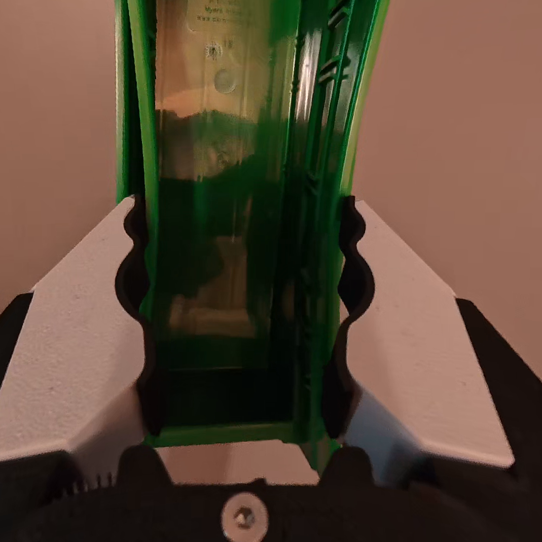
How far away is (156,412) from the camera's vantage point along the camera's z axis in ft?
0.26

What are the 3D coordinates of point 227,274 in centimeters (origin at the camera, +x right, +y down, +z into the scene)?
(-2.4, 0.1, 21.9)

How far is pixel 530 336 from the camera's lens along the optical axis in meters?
0.41

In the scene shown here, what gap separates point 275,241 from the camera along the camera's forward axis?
0.714ft

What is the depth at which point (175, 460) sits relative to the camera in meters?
0.39

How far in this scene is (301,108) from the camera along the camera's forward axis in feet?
0.61

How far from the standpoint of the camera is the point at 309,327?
17.8 cm

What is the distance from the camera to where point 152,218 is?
0.441ft

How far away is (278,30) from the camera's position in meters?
0.19

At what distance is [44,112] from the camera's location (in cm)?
24.4

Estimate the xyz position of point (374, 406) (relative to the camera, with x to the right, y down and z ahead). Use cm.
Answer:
(1.7, 2.2, 7.1)
